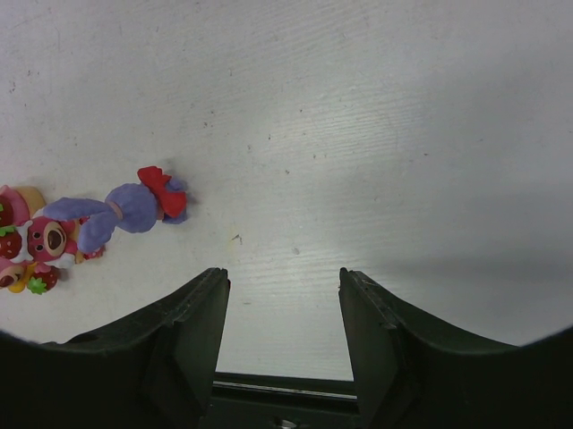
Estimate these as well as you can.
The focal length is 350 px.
- Would the fingertips overshoot the level of the red bow were the gripper moved 140 mm forward along its axis? (Y/N)
= Y
- Is the gripper located right or left of the purple long-eared bunny in the camera view?
= right
- Answer left or right: which side of the red bow is the hand on in the photo?
= right
